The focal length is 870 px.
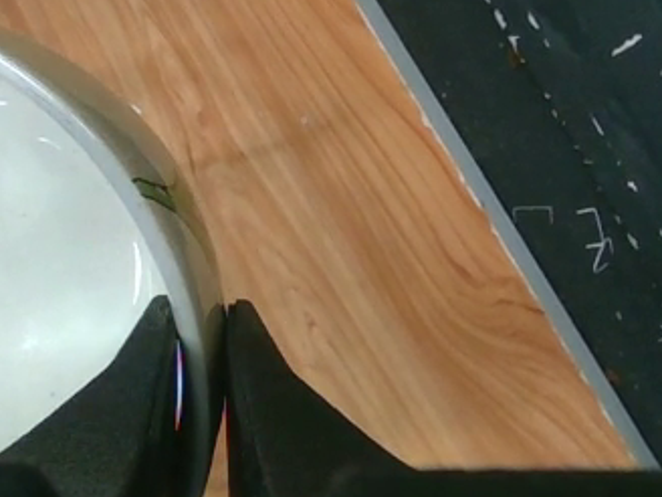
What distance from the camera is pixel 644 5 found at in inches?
10.04

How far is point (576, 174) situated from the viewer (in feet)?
0.92

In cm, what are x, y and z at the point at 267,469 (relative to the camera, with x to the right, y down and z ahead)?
(-0.6, 1.9, 7.6)

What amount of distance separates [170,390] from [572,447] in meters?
0.24

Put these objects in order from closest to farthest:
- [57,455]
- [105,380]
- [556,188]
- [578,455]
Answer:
[57,455], [105,380], [556,188], [578,455]

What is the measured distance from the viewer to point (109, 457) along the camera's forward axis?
3.04 inches

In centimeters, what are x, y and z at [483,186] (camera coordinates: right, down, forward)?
(4.8, -2.0, 29.3)

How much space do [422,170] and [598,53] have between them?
0.07 meters

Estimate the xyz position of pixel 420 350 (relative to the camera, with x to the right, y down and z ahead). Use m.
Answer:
(0.031, 0.036, 0.320)

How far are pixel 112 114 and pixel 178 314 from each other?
0.03m

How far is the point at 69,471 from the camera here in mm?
73

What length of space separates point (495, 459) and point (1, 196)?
0.21 meters

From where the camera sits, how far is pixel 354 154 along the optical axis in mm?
304

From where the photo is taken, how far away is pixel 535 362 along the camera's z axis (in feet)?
1.00

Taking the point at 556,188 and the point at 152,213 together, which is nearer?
the point at 152,213

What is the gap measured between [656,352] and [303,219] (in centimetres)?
12.3

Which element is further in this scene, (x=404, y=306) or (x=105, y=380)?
(x=404, y=306)

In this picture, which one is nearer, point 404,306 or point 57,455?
point 57,455

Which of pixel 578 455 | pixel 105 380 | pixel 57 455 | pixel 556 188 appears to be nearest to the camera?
pixel 57 455

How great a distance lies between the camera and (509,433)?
319 mm

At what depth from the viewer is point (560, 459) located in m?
0.32

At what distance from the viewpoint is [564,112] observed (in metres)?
0.27

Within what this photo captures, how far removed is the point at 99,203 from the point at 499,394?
0.19 m
